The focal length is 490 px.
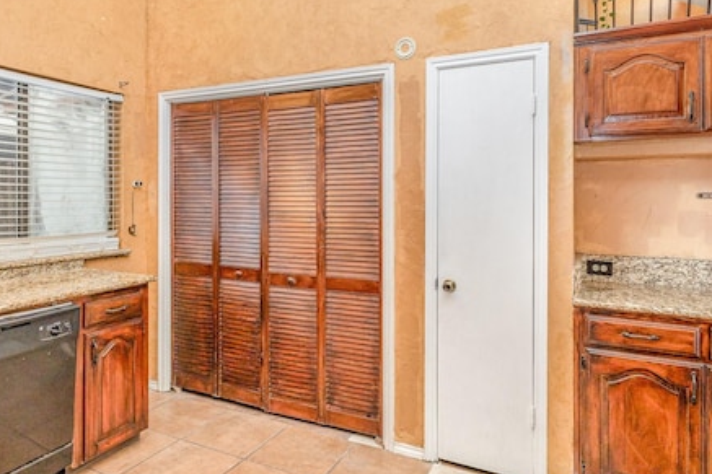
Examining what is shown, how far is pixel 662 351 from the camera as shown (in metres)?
2.31

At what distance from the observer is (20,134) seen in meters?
2.76

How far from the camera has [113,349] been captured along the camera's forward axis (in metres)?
2.56

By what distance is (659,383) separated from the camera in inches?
91.5

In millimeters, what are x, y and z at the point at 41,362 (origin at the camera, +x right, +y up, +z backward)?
(-1463, -581, -2204)

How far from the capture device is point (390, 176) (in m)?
2.77

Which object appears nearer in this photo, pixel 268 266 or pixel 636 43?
pixel 636 43

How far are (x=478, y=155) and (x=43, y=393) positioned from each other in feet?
7.89

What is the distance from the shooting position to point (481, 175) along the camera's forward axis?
100 inches

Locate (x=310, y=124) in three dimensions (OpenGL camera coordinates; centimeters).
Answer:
(-29, 70, -297)

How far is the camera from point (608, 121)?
244cm

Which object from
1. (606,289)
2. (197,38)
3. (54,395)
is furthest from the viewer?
(197,38)

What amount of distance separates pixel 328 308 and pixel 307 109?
1231 mm

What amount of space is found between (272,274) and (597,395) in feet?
6.17

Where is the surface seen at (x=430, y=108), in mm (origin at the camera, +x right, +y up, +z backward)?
(394, 693, -2625)

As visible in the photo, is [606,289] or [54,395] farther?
[606,289]

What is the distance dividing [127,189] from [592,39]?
9.98 ft

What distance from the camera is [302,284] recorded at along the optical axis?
3.07 m

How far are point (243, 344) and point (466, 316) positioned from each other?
1.53m

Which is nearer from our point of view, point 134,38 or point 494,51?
point 494,51

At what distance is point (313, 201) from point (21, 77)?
187 centimetres

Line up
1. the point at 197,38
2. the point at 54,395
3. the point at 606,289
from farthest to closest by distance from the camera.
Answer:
the point at 197,38, the point at 606,289, the point at 54,395

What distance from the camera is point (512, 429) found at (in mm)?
2576
